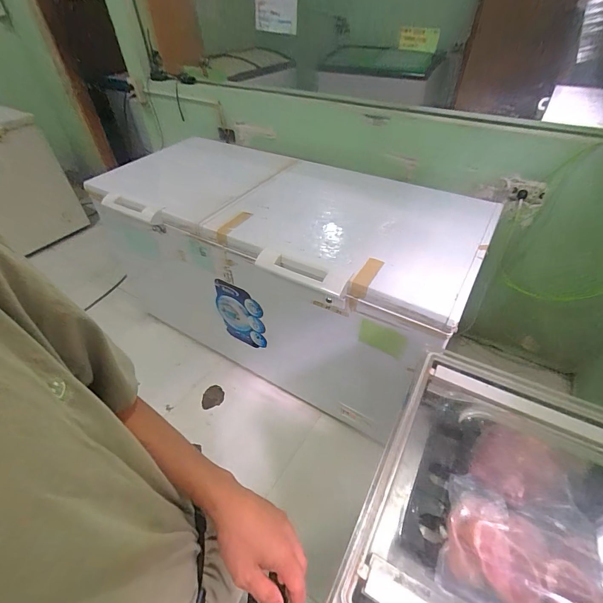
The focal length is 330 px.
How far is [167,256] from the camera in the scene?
1.474 meters

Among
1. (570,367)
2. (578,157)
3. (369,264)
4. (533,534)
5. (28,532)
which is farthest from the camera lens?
(570,367)

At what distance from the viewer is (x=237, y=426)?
1539 millimetres

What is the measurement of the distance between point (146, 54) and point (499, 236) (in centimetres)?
198.5

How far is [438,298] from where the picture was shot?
1241 mm

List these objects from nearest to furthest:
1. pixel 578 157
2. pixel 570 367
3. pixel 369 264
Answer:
pixel 369 264 < pixel 578 157 < pixel 570 367

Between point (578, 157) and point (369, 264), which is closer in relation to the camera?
point (369, 264)

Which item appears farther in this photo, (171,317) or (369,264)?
(171,317)

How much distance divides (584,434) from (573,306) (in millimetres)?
1112

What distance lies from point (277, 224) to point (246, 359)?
30.73 inches

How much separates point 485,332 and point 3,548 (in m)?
1.946

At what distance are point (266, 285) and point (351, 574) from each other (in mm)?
858

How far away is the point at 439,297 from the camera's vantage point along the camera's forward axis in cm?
123.9

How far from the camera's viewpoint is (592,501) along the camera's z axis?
0.521 metres

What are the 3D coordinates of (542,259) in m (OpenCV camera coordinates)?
(0.970, -0.167, 1.343)

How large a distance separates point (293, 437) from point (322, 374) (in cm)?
31.0

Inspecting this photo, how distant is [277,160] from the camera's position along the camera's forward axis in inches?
61.77

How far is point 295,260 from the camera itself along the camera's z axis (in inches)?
40.36

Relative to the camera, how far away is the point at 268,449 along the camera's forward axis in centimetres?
146.9

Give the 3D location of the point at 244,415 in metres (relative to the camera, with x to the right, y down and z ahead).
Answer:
(-0.269, 0.534, 1.564)

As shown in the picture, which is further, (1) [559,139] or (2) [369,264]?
(1) [559,139]

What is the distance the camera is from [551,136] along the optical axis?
1301mm

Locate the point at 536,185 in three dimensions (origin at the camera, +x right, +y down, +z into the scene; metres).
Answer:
(0.882, -0.437, 1.253)
